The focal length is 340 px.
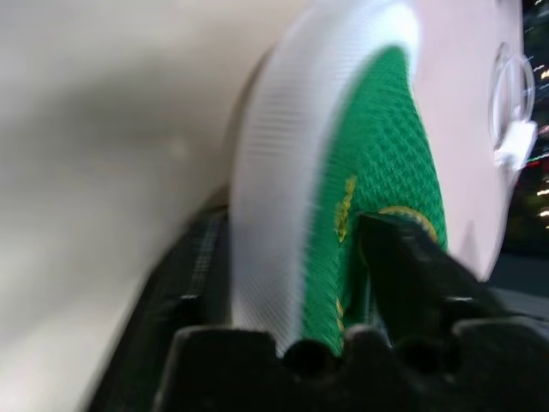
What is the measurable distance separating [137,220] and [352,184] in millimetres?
62

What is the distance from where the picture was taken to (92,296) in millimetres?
81

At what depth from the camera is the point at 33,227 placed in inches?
2.87

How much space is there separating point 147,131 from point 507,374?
0.089 metres

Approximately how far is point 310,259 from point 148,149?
5.1cm

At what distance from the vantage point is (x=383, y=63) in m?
0.106

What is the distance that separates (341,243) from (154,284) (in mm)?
53

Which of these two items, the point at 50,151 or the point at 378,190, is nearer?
the point at 50,151

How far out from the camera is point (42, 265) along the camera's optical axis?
0.075m

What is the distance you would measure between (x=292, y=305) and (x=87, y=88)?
7.2 centimetres

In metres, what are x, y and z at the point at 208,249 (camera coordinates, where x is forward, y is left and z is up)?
(0.077, 0.014, -0.010)

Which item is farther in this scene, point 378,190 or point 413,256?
point 378,190

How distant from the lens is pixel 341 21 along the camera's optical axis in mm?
95

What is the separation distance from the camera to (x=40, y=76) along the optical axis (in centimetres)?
7.2

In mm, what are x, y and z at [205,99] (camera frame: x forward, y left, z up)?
(98, 19, 31)

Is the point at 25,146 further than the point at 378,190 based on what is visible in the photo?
No

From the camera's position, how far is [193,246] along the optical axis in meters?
0.079

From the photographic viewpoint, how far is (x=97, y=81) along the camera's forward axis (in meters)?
0.079

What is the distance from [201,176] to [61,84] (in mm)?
39

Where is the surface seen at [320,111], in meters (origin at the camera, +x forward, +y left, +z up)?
(0.090, -0.013, 0.025)

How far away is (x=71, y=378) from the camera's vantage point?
0.080 metres
